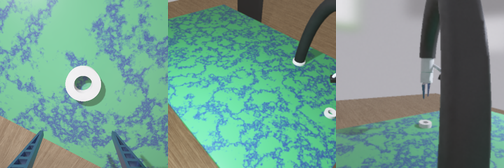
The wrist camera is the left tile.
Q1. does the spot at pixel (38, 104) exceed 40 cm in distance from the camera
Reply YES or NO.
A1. NO

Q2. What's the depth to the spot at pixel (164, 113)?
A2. Maybe 25.7 cm.

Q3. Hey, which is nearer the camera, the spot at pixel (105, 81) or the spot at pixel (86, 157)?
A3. Closer: the spot at pixel (105, 81)

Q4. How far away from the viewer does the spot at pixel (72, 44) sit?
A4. That's 21.7 cm.

